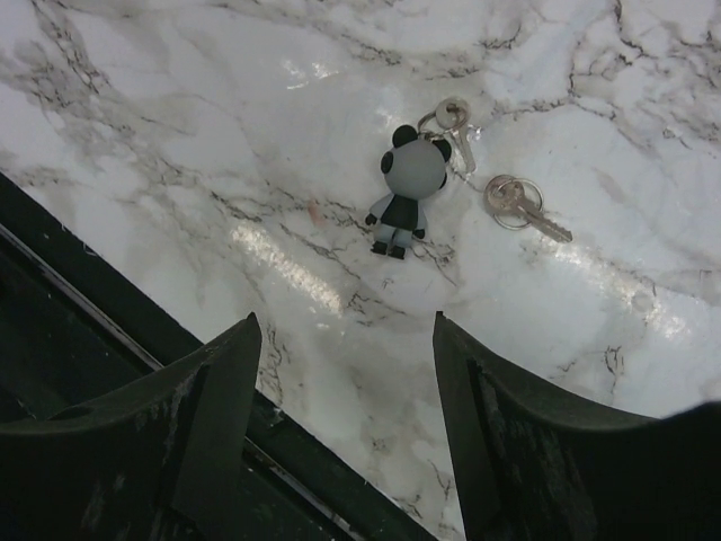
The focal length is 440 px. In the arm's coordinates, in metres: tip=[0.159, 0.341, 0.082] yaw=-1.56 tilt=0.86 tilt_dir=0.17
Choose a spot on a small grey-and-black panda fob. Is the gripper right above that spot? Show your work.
Small grey-and-black panda fob: at (414, 166)
Where the gripper would land: (375, 309)
Error right in the picture: about 0.021 m
Error up in the picture: about 0.064 m
Picture right, in the arm's axes = (cos(yaw), sin(yaw)) = (cos(-1.56), sin(-1.56)) = (0.011, -1.000)
Picture up, in the arm's axes = (-sin(yaw), cos(yaw)) = (1.000, 0.011)
Move = error right * picture right + error up * picture up = 0.021 * (0.011, -1.000) + 0.064 * (1.000, 0.011) = (0.064, -0.020) m
Goal = tip + move = (0.159, 0.341) + (0.064, -0.020) = (0.223, 0.321) m
Distance to move = sqrt(0.064^2 + (-0.020)^2) = 0.067 m
Lined up (within 0.02 m)? 0.067 >= 0.02, so no
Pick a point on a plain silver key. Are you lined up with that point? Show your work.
Plain silver key: at (507, 200)
Where the gripper would land: (375, 309)
Error right in the picture: about 0.062 m
Error up in the picture: about 0.050 m
Picture right, in the arm's axes = (cos(yaw), sin(yaw)) = (cos(-1.56), sin(-1.56)) = (0.011, -1.000)
Picture up, in the arm's axes = (-sin(yaw), cos(yaw)) = (1.000, 0.011)
Move = error right * picture right + error up * picture up = 0.062 * (0.011, -1.000) + 0.050 * (1.000, 0.011) = (0.051, -0.061) m
Goal = tip + move = (0.159, 0.341) + (0.051, -0.061) = (0.210, 0.280) m
Distance to move = sqrt(0.051^2 + (-0.061)^2) = 0.080 m
Lined up (within 0.02 m)? 0.080 >= 0.02, so no
